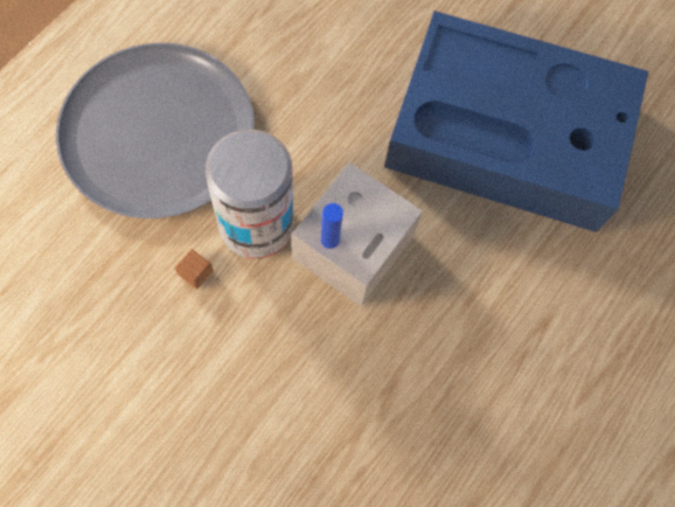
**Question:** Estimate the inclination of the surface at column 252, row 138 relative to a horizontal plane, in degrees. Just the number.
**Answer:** 2

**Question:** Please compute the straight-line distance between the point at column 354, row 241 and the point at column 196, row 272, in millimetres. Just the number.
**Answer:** 137

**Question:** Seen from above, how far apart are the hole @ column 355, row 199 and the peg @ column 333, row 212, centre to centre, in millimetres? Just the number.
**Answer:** 42

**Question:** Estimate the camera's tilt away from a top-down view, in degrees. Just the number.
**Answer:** 20

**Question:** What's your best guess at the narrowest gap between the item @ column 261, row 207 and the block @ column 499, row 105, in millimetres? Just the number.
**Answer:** 96

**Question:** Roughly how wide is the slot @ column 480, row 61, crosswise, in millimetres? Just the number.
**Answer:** 50

